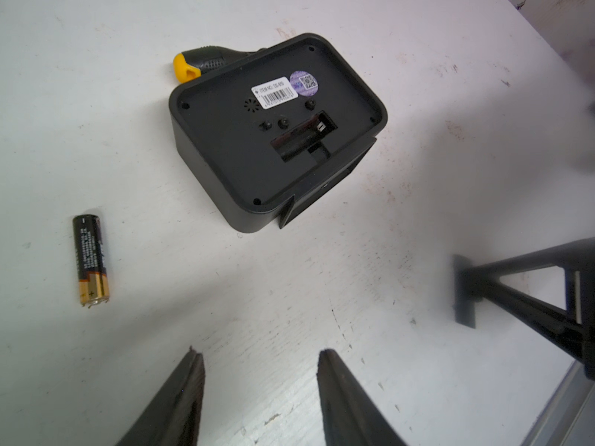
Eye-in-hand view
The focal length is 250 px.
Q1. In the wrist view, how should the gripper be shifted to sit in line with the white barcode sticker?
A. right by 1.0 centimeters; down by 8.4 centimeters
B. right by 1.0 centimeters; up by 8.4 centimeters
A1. B. right by 1.0 centimeters; up by 8.4 centimeters

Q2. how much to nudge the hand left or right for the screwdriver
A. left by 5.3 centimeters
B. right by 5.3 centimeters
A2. A. left by 5.3 centimeters

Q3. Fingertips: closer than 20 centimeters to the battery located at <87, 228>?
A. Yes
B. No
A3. A. Yes

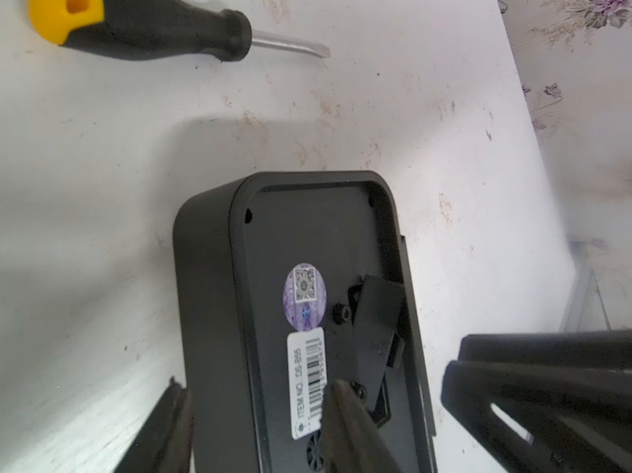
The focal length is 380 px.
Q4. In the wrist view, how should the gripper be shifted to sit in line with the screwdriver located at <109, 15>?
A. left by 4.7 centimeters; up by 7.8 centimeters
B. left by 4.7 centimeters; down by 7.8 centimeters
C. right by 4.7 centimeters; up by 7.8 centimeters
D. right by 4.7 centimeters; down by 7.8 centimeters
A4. A. left by 4.7 centimeters; up by 7.8 centimeters

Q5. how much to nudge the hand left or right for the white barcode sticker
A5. Right by 1.6 centimeters.

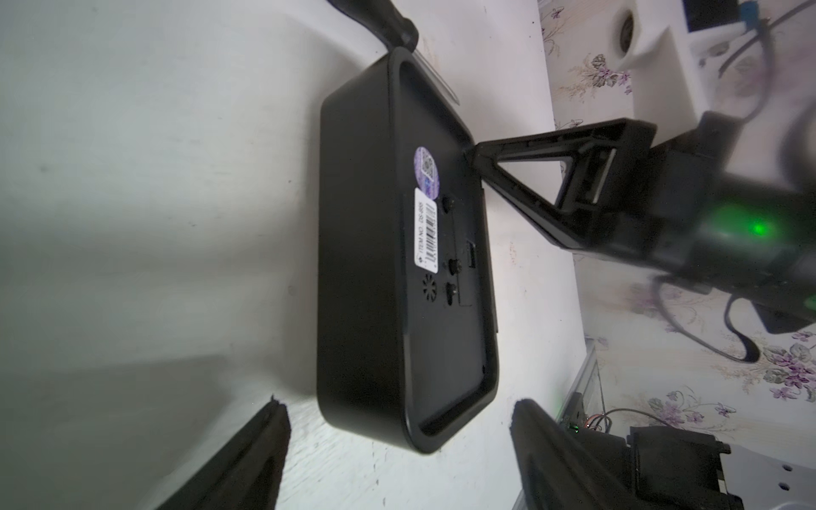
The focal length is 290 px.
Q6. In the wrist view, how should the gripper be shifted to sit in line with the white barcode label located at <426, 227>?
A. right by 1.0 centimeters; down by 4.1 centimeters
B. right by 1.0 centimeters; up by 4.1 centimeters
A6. B. right by 1.0 centimeters; up by 4.1 centimeters

